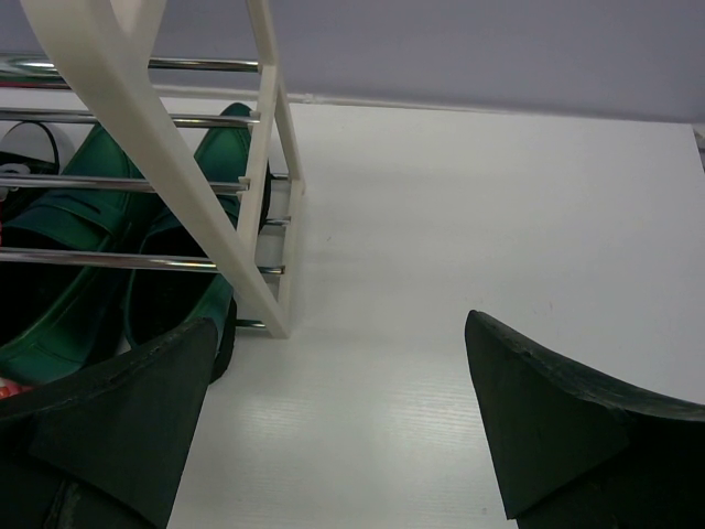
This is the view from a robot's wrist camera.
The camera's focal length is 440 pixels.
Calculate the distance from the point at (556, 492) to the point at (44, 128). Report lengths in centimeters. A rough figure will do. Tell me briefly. roughly 59 centimeters
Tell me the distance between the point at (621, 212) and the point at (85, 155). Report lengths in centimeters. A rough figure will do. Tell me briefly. Somewhere around 59 centimeters.
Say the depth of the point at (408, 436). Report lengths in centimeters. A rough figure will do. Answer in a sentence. It's roughly 42 centimeters from the lens.
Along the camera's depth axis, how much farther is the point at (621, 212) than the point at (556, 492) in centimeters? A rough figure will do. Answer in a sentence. The point at (621, 212) is farther by 42 centimeters.
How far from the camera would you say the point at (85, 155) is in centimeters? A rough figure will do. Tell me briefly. Close to 43 centimeters.
